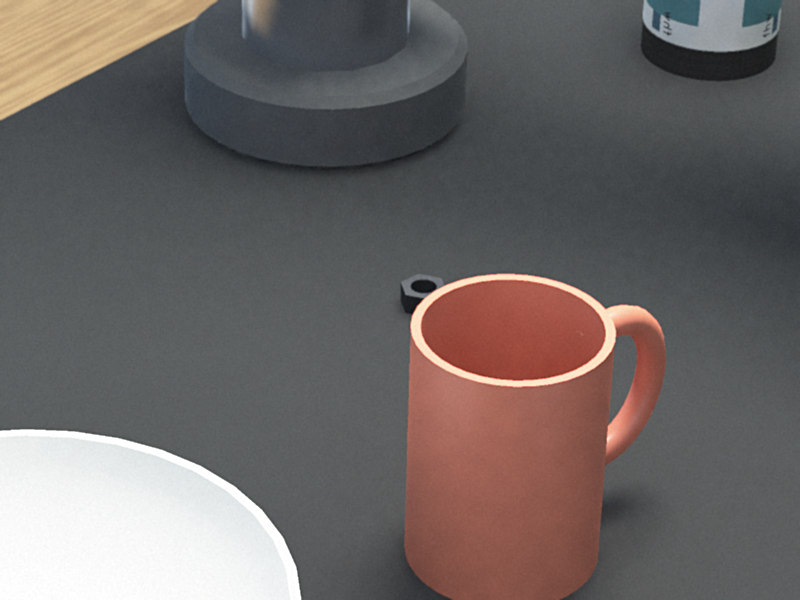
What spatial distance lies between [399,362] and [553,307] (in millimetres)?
127

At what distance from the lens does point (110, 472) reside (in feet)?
2.834

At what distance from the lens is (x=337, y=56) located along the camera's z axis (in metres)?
1.094

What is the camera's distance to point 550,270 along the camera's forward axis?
1.034 metres

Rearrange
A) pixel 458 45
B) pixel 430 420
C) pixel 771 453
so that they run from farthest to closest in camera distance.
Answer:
pixel 458 45 > pixel 771 453 > pixel 430 420

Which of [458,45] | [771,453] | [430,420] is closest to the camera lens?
[430,420]

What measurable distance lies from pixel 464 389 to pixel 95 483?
0.134 meters

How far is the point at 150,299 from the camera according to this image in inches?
39.74

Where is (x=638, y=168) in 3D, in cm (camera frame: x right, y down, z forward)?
(10.0, -5.5, 110.4)

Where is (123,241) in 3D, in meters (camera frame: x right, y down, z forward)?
(-0.110, -0.023, 1.045)

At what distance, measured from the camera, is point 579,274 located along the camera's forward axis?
103.2 centimetres

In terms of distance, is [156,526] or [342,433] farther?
[342,433]

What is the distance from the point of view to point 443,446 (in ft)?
2.726

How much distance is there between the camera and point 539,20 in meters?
1.220

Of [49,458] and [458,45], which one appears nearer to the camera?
[49,458]

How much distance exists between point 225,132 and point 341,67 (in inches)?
2.20

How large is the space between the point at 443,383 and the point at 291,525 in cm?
10.2

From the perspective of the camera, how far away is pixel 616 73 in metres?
1.177

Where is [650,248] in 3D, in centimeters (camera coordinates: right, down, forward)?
(10.0, -2.1, 105.0)

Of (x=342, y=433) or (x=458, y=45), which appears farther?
(x=458, y=45)

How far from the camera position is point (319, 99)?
3.538 ft

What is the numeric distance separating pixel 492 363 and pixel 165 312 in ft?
0.569

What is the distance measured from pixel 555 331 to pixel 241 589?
136mm
